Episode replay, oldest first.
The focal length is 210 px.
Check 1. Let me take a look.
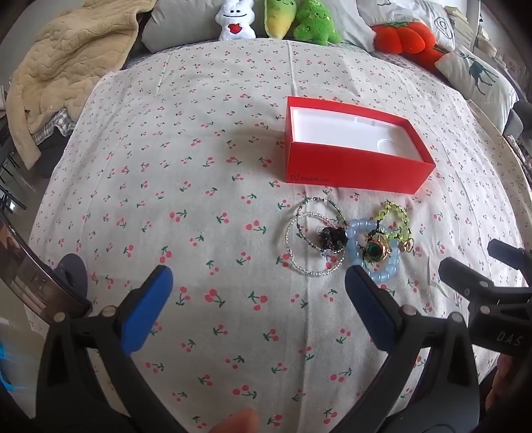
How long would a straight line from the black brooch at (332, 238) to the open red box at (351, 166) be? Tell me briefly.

3.0 inches

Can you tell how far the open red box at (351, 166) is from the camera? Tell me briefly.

Close to 7.4 inches.

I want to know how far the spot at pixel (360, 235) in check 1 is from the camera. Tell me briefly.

About 7.3 inches from the camera.

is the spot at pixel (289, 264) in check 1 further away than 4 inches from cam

yes

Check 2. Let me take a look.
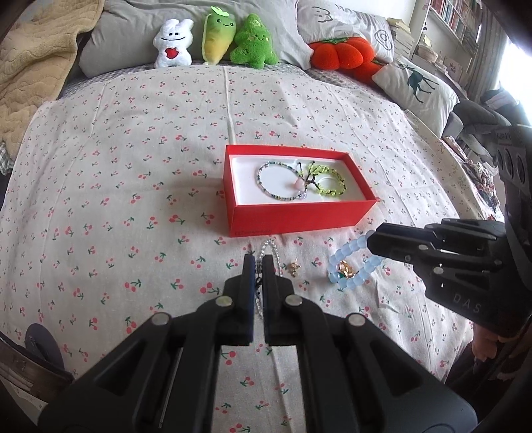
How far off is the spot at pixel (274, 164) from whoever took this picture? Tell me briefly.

Roughly 9.9 inches from the viewpoint.

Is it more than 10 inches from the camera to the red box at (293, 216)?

no

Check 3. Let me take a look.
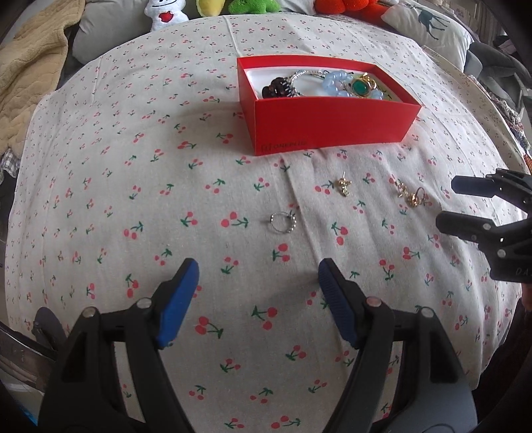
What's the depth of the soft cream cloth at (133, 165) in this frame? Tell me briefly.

6.5 inches, roughly.

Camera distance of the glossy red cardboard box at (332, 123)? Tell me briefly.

That's 6.0 inches.

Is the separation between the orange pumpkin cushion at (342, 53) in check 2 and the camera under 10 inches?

no

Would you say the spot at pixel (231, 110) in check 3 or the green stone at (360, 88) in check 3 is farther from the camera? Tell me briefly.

Looks like the spot at pixel (231, 110) in check 3.

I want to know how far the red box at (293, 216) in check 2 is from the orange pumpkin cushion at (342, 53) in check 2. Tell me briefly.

Best guess: 32.8 inches.

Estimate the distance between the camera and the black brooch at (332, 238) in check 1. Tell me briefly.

It's about 6.9 inches away.

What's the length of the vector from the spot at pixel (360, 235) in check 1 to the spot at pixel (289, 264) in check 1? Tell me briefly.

Roughly 3.1 inches.

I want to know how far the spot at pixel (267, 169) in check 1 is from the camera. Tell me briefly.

Estimated at 8.9 inches.

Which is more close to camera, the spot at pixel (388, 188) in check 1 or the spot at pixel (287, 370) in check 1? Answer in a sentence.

The closer one is the spot at pixel (287, 370) in check 1.

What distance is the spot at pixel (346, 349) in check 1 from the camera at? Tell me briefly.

Roughly 5.0 inches.

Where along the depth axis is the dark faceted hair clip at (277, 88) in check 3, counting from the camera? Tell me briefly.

It's about 5.7 inches away.

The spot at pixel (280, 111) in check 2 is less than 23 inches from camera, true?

yes

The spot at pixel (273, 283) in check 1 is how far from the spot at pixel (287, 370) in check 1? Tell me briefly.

roughly 3.0 inches

